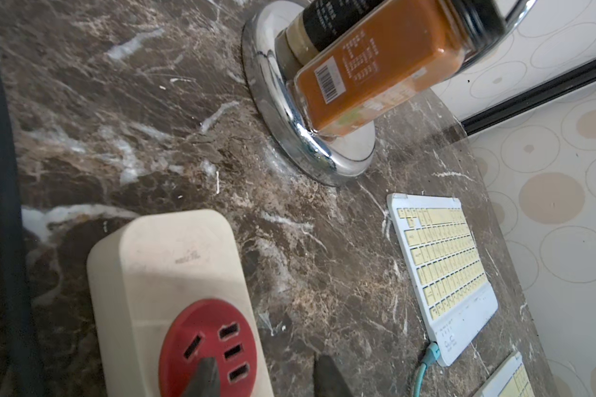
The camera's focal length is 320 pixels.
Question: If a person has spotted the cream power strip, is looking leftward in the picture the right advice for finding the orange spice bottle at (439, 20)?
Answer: no

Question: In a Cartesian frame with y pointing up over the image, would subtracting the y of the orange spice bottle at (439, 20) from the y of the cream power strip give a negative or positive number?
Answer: negative

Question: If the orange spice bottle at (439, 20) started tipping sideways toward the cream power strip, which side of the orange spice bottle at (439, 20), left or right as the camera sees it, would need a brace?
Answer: left

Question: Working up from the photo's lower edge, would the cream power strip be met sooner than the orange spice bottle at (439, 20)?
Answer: yes

